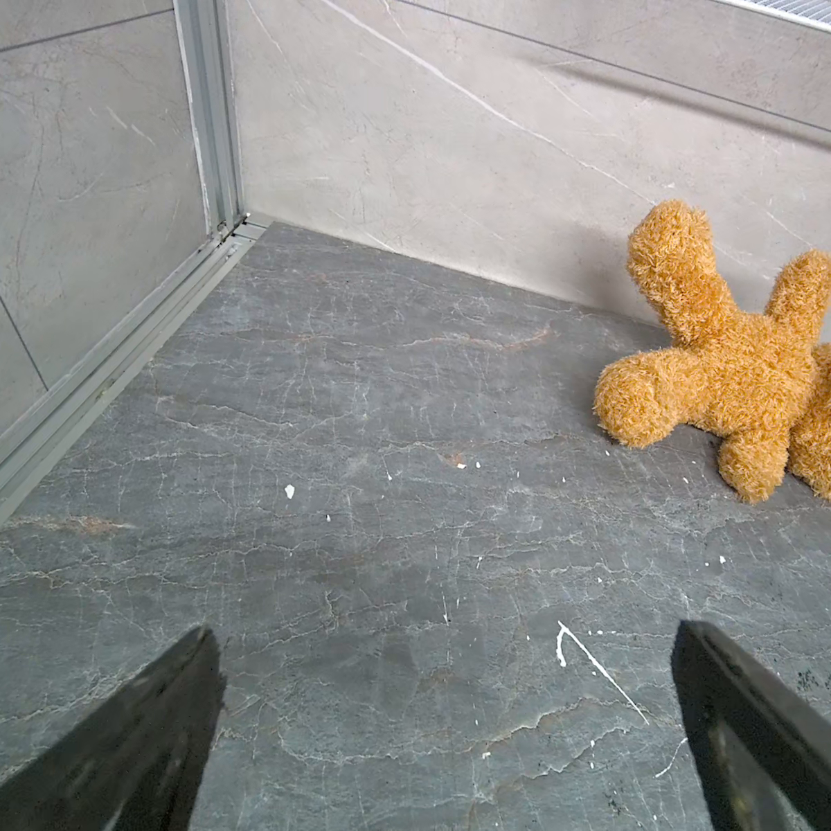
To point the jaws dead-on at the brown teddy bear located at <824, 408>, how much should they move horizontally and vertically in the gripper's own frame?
right: 12.5 inches; down: 3.9 inches

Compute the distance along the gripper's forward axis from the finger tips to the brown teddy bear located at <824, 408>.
about 11.3 inches

